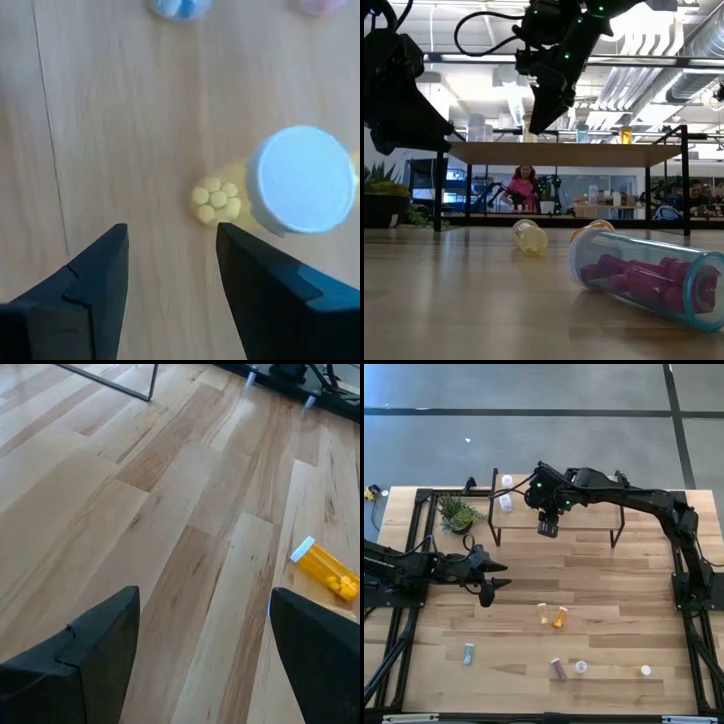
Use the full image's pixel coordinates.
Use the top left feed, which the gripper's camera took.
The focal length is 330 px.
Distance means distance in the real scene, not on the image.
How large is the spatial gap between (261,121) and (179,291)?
0.266 ft

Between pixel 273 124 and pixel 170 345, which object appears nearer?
pixel 170 345

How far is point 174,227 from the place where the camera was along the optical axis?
0.435 ft

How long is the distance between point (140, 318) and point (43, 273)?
155mm

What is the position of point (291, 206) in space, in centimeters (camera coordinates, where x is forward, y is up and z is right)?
(8.0, -0.6, 2.6)

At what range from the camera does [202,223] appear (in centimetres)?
13.5

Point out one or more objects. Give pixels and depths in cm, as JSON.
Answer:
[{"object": "upright yellow bottle", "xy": [301, 182], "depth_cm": 8.1}]

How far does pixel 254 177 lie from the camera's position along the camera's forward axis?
3.13 inches

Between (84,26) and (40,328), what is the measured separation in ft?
0.43

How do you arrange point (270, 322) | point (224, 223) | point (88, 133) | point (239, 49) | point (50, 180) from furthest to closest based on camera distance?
point (50, 180) → point (239, 49) → point (88, 133) → point (224, 223) → point (270, 322)

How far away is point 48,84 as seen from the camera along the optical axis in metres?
0.13

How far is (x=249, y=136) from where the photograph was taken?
0.477ft

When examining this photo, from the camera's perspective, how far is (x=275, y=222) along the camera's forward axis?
80 millimetres

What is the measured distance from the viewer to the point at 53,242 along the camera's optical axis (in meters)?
0.25

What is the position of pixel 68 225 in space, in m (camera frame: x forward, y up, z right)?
(0.123, -0.018, -0.044)

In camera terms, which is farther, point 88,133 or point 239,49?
point 239,49

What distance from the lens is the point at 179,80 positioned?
0.14 metres

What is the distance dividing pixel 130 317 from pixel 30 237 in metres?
0.16
